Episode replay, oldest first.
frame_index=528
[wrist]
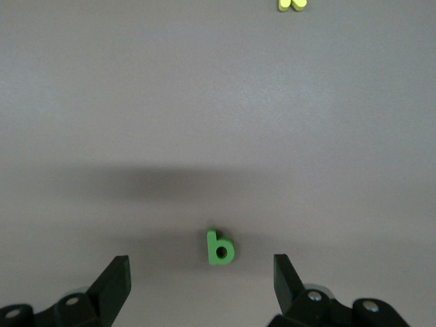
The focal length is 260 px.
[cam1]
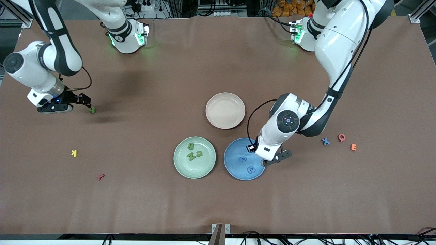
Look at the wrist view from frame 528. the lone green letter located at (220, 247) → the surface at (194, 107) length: 12.8 centimeters
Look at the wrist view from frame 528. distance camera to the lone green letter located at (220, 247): 24.0 centimeters
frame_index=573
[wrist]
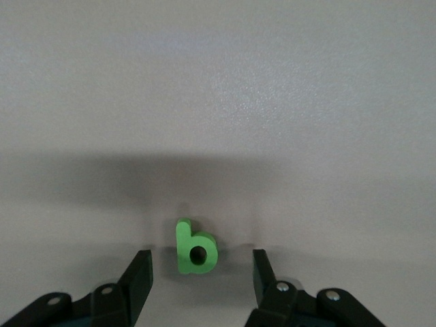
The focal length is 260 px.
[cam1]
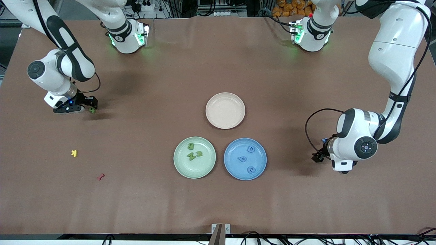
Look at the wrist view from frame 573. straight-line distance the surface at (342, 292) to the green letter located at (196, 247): 8.4 centimeters
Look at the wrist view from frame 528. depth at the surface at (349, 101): 23.1 centimeters
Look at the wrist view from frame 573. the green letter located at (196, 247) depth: 16.0 centimeters
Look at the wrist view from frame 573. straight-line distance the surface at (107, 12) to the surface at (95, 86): 4.1 centimeters
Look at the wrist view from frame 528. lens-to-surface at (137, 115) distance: 23.5 centimeters
